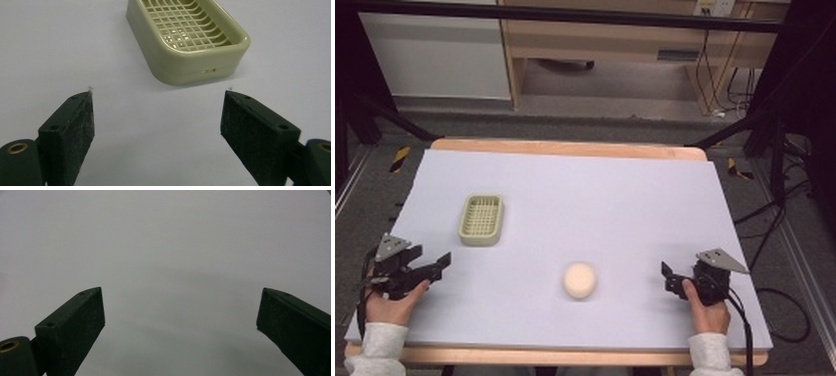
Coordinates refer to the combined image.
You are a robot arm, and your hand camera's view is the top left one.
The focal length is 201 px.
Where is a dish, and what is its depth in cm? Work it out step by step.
Position in the image: (186, 33)
Opposite edges: (134, 34), (247, 34)
Apparent span = 247 − 134 = 113 px
Actual span ≈ 10.4 cm
Depth = focal length × actual span / apparent span = 201 × 10.4 / 113 = 18.5 cm
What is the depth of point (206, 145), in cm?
14.2
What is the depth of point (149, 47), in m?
0.176
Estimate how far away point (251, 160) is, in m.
0.080
